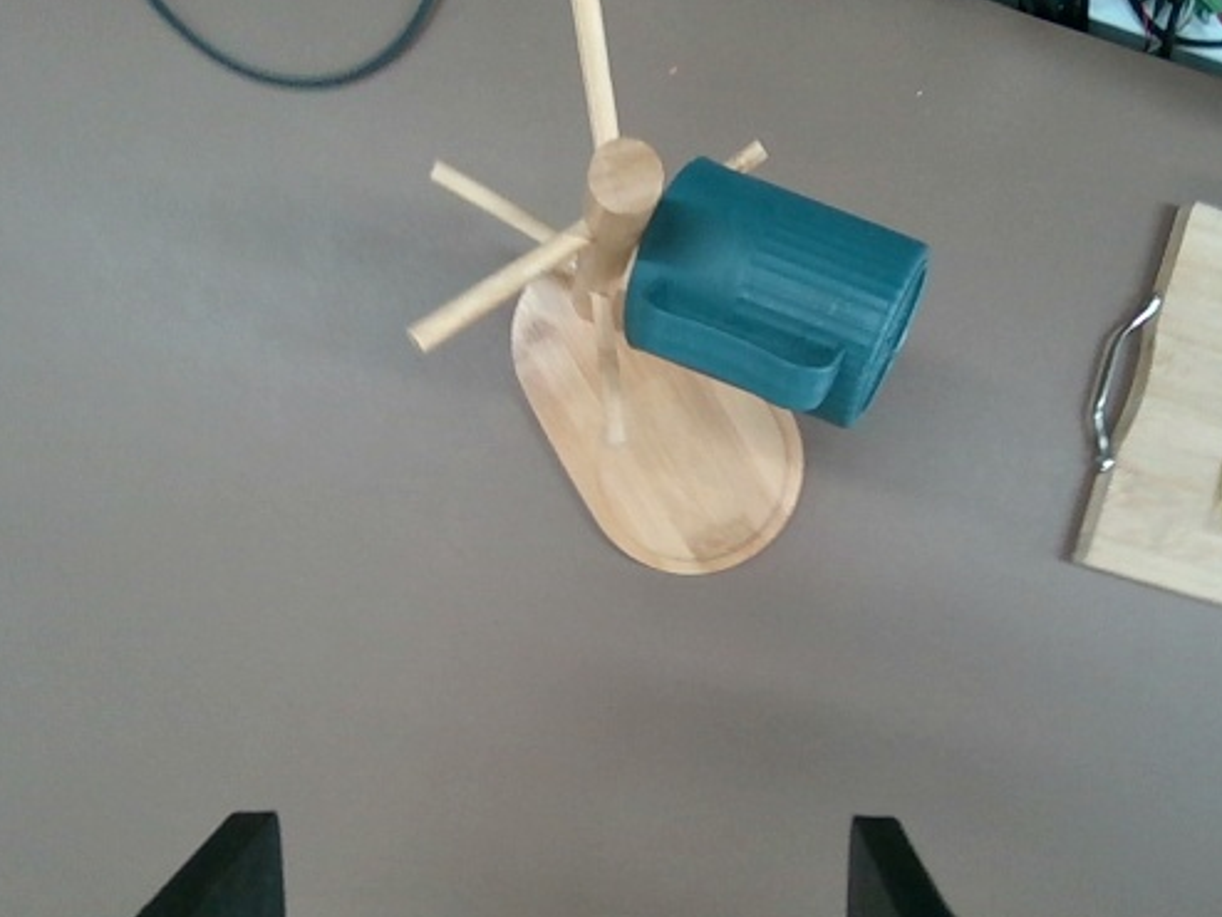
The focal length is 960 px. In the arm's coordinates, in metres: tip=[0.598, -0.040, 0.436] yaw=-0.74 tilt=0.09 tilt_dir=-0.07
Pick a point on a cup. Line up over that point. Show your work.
Cup: at (779, 296)
Going straight down, the gripper lands at: (558, 588)
Offset right in the picture ≈ 0.080 m
Offset up in the picture ≈ 0.133 m
Picture right, in the arm's axes = (cos(yaw), sin(yaw)) = (cos(-0.74), sin(-0.74)) = (0.738, -0.674)
Picture up, in the arm's axes = (-sin(yaw), cos(yaw)) = (0.674, 0.738)
Move = offset right · picture right + offset up · picture up = 0.080 · (0.738, -0.674) + 0.133 · (0.674, 0.738) = (0.149, 0.044) m
New position = tip + move = (0.598, -0.040) + (0.149, 0.044) = (0.747, 0.004) m
Distance to move = √(0.149² + 0.044²) = 0.155 m
Lined up to begin with (within 0.02 m)? 0.155 ≥ 0.02, so no
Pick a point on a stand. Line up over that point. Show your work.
Stand: at (680, 462)
Going straight down, the gripper lands at: (558, 588)
Offset right in the picture ≈ 0.076 m
Offset up in the picture ≈ 0.079 m
Picture right, in the arm's axes = (cos(yaw), sin(yaw)) = (cos(-0.74), sin(-0.74)) = (0.738, -0.674)
Picture up, in the arm's axes = (-sin(yaw), cos(yaw)) = (0.674, 0.738)
Move = offset right · picture right + offset up · picture up = 0.076 · (0.738, -0.674) + 0.079 · (0.674, 0.738) = (0.109, 0.007) m
New position = tip + move = (0.598, -0.040) + (0.109, 0.007) = (0.707, -0.033) m
Distance to move = √(0.109² + 0.007²) = 0.109 m
Lined up to begin with (within 0.02 m)? 0.109 ≥ 0.02, so no
